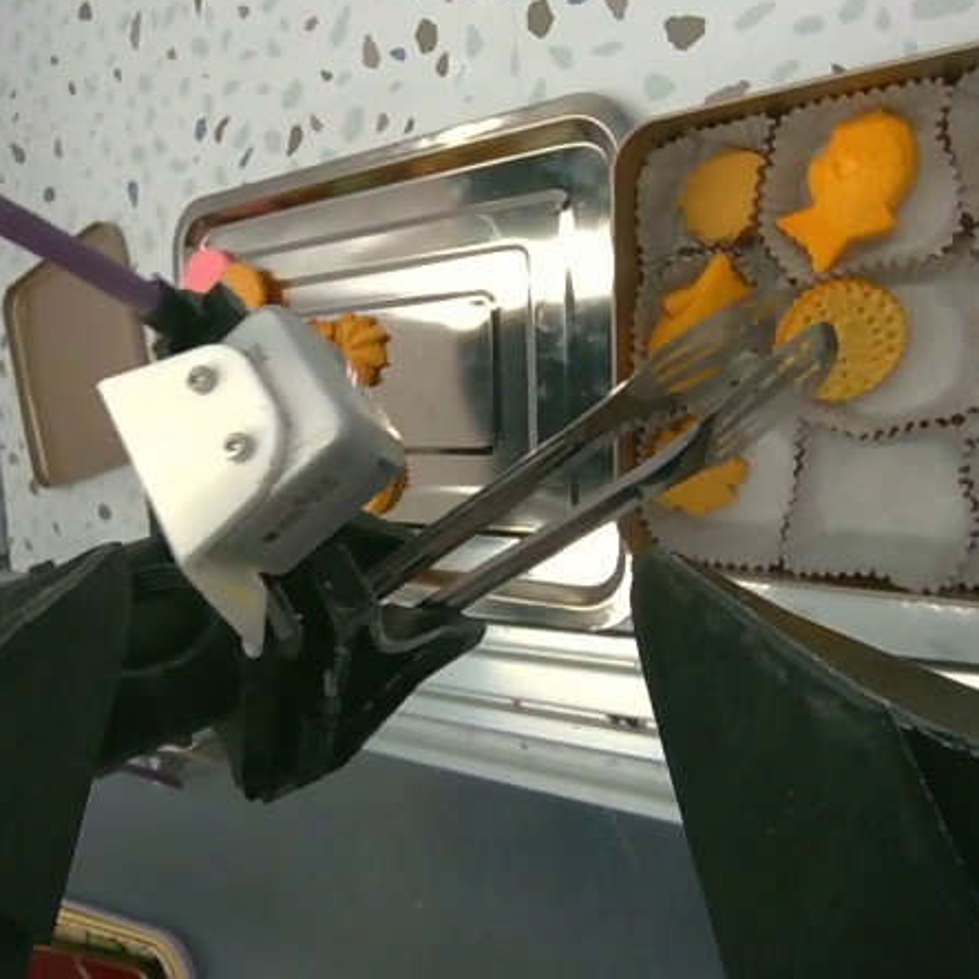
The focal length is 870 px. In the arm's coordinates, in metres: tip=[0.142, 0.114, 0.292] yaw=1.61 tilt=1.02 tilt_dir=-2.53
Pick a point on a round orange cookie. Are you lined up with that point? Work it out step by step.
Round orange cookie: pixel (862, 310)
Going straight down, the gripper lands at: (822, 468)
Error right in the image ≈ 0.014 m
Error up in the image ≈ 0.062 m
Image right, in the arm's axes = (cos(yaw), sin(yaw)) = (cos(1.61), sin(1.61)) = (-0.039, 0.999)
Image up, in the arm's axes = (-sin(yaw), cos(yaw)) = (-0.999, -0.039)
Move = error right × image right + error up × image up = 0.014 × (-0.039, 0.999) + 0.062 × (-0.999, -0.039) = (-0.062, 0.012) m
Target = tip + move = (0.142, 0.114) + (-0.062, 0.012) = (0.080, 0.126) m
Length of the move = √((-0.062)² + 0.012²) = 0.063 m
Lined up (within 0.02 m)? 0.063 ≥ 0.02, so no
